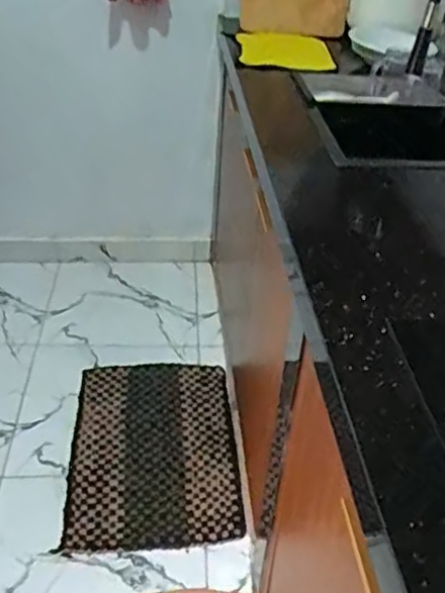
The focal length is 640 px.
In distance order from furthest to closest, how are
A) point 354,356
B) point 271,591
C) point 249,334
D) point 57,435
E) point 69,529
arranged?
point 249,334 → point 57,435 → point 69,529 → point 271,591 → point 354,356

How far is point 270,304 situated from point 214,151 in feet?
1.732

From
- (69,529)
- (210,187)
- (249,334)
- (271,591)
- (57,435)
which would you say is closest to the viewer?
(271,591)

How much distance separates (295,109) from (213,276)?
3.561 ft

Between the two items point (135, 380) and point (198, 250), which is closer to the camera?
point (135, 380)

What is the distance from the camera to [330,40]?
1684mm

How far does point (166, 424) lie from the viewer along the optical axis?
1784 mm

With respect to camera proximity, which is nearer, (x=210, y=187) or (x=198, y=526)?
(x=198, y=526)

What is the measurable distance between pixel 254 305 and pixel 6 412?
79.0cm

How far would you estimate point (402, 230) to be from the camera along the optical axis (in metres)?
1.428

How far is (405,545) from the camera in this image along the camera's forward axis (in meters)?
0.523

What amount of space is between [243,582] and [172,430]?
0.477m

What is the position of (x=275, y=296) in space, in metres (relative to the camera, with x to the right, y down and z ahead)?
(0.167, 0.001, 1.972)

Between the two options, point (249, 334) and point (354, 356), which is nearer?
point (354, 356)

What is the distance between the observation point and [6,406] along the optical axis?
1.771 meters

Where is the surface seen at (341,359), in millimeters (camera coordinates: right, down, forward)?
(135, 71, 712)

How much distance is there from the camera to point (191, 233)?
7.479 feet

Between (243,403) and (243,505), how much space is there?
321mm

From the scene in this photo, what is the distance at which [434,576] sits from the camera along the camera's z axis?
51.2cm

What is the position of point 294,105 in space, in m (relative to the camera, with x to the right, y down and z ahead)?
(0.150, -0.393, 1.307)

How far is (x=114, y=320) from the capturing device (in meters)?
2.076

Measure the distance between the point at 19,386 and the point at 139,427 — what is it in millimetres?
361

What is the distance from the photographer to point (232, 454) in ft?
5.523
